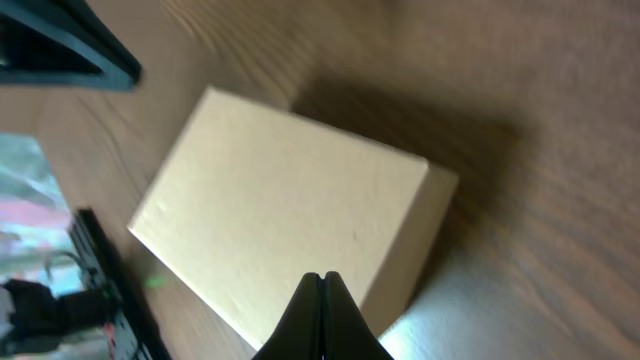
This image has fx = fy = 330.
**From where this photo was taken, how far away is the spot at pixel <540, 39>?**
0.230 m

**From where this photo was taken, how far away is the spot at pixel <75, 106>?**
0.668 m

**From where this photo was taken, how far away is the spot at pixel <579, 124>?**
0.217 m

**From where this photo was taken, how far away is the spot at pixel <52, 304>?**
0.447 m

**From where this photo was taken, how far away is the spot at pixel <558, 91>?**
0.223 m

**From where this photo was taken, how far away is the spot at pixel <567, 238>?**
0.218 m

